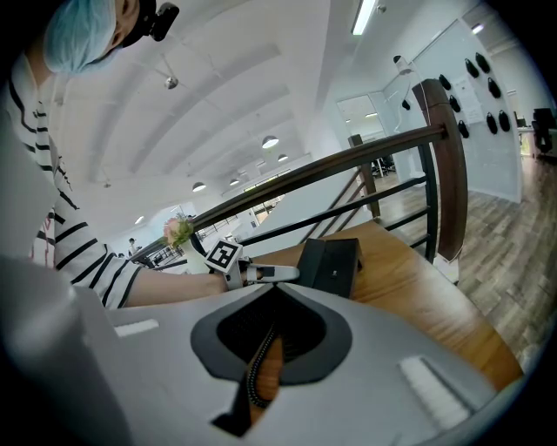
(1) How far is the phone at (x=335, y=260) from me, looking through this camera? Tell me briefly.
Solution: It's 0.8 ft away.
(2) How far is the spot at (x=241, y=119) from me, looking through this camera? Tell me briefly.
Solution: It's 11.8 ft away.
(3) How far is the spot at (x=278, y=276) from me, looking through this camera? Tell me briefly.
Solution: It's 0.8 ft away.
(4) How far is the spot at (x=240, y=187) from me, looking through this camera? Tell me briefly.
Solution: It's 21.5 ft away.
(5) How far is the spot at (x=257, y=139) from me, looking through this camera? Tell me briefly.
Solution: It's 15.9 ft away.
